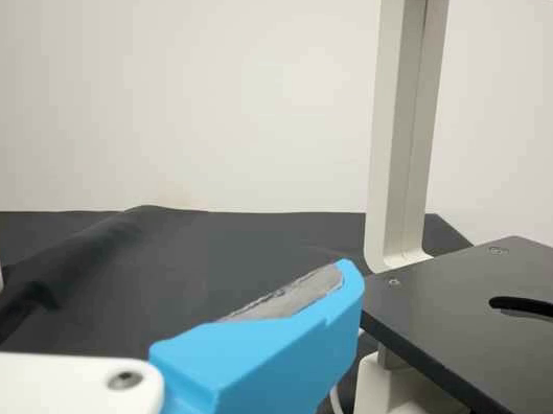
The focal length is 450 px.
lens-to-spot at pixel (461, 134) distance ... 95.1 cm
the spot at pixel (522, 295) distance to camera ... 26.1 cm
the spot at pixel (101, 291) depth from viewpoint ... 66.6 cm
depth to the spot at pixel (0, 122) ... 104.4 cm
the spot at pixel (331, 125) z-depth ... 98.2 cm
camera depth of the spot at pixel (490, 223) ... 100.7 cm
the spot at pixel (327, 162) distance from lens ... 100.8 cm
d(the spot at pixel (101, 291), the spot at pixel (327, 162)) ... 54.6 cm
